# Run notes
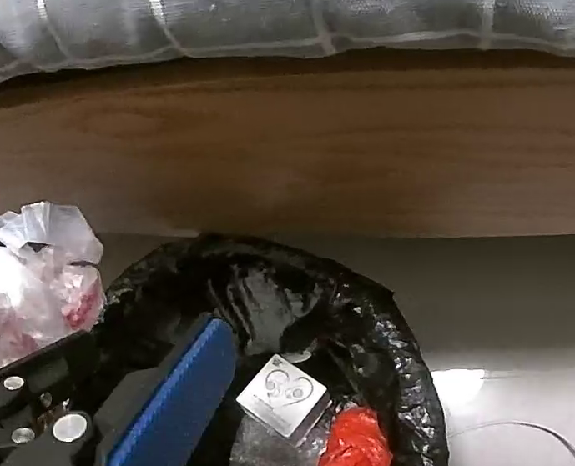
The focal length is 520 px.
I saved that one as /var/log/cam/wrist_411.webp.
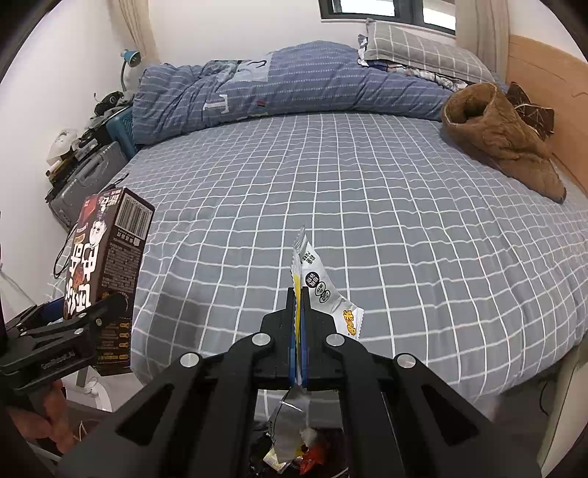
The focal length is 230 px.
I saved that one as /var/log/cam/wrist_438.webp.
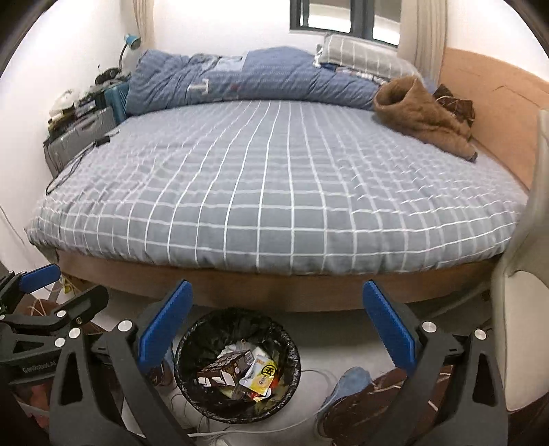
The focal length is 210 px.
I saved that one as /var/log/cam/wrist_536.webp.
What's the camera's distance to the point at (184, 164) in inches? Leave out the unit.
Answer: 17.2
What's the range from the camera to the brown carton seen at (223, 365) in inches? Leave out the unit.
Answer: 16.3
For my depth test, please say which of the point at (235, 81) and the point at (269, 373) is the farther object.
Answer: point at (235, 81)
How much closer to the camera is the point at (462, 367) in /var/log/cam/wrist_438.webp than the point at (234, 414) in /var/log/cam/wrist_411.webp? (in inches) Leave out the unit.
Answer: 12.7
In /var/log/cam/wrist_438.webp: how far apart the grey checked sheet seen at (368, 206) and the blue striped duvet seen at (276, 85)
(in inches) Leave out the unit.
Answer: 25.8
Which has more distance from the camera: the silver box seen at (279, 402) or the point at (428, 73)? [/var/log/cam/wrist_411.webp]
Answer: silver box seen at (279, 402)
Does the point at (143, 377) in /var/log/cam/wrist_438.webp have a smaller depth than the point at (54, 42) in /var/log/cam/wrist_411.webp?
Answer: No
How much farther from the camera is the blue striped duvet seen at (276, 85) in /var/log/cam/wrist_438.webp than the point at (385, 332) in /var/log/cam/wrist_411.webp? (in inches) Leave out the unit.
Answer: 16.5
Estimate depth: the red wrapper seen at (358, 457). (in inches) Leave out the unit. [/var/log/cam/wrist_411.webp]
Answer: 17.6
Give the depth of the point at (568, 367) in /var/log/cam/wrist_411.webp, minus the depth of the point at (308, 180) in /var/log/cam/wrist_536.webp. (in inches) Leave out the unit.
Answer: 3.7
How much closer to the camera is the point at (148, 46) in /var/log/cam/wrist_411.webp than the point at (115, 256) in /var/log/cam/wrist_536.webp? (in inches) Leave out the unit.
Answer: 6.4
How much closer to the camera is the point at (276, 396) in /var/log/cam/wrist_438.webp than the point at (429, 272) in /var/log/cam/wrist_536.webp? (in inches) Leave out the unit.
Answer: 5.5
